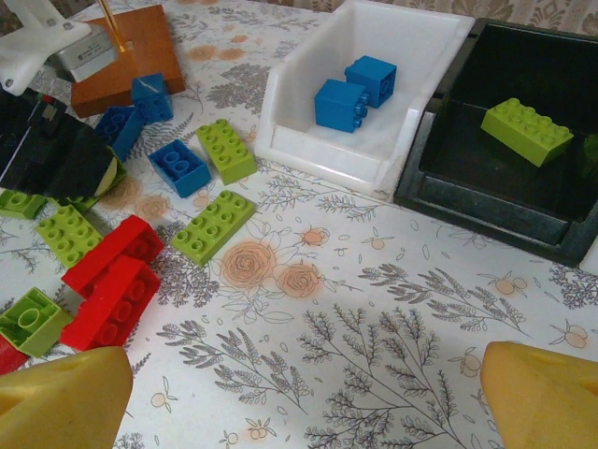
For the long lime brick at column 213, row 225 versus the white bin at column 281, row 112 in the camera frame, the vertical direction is down.
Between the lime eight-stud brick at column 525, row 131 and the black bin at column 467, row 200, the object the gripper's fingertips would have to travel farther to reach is the lime eight-stud brick.
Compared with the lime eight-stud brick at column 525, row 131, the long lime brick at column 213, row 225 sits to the left in the photo.
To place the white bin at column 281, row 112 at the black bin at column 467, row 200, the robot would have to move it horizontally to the right in the image.
